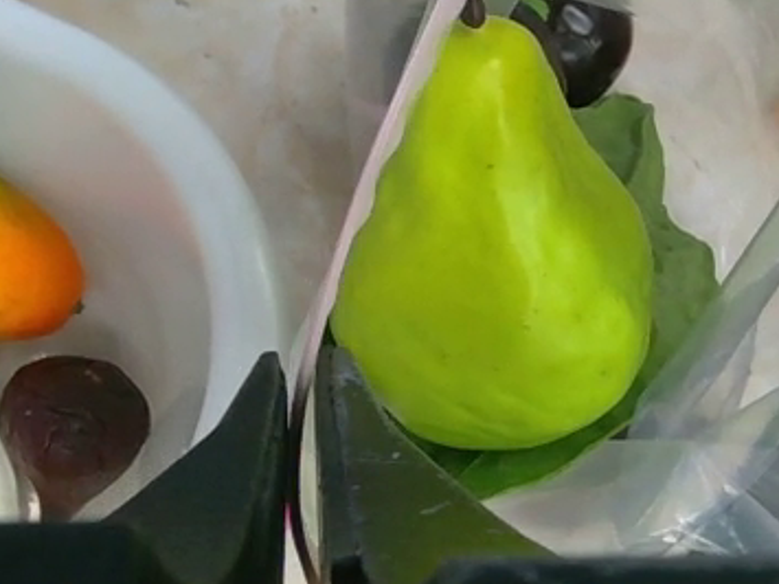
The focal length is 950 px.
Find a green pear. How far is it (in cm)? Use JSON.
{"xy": [494, 290], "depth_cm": 17.6}
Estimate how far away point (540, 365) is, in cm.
17.8
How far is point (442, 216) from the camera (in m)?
0.177
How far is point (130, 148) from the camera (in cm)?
23.5
